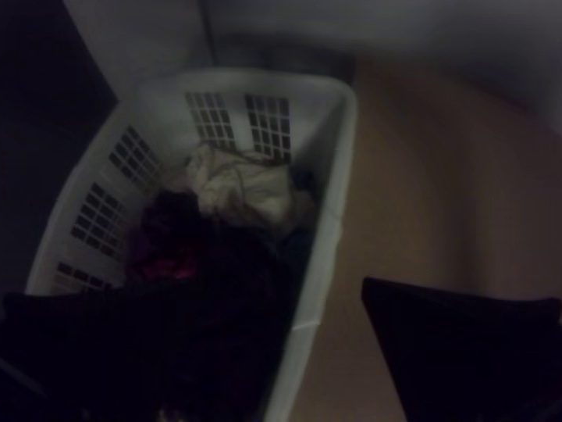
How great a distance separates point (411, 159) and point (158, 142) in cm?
47.4

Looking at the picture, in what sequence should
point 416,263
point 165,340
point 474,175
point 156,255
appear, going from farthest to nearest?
point 156,255
point 474,175
point 416,263
point 165,340

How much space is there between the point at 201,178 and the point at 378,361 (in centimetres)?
41.3

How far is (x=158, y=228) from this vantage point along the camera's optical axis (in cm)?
43.6

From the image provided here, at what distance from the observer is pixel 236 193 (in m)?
0.455

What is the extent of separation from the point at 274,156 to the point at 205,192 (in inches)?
5.89

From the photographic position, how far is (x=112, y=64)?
74.5 centimetres

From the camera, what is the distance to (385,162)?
0.310 metres

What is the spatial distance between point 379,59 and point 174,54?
1.945 ft

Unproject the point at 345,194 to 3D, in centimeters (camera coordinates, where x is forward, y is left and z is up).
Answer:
(29.0, -7.1, 1.9)

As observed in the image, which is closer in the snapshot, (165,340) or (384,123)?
(165,340)

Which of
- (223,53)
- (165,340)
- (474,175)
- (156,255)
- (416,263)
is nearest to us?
(165,340)

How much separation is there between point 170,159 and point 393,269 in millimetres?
494

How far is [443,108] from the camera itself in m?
0.352

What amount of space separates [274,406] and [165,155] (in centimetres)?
51.6

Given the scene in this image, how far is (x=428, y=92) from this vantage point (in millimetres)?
368

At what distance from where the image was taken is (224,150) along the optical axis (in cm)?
52.4

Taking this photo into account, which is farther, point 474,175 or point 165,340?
point 474,175

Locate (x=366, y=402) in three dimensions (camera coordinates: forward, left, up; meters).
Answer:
(0.199, -0.081, -0.180)

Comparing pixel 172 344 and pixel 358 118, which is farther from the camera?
pixel 358 118

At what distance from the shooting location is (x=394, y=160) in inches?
12.23

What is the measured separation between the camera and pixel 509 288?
229 millimetres

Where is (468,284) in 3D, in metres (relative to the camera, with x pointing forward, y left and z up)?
(0.239, -0.209, -0.080)
